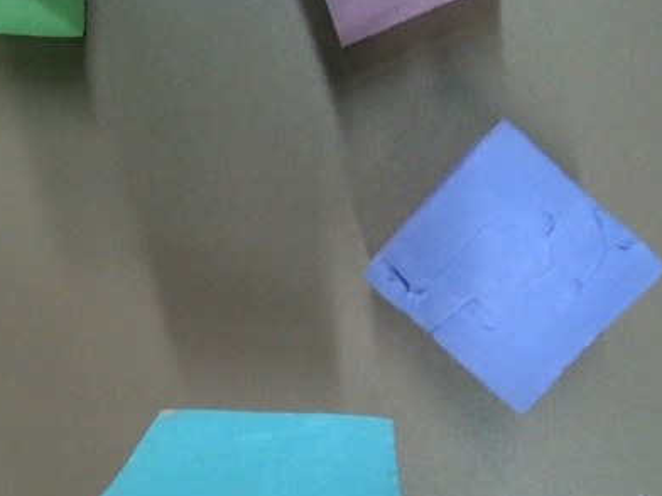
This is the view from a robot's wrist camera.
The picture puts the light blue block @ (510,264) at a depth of 187 mm.
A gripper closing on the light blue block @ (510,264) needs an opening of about 62 mm.
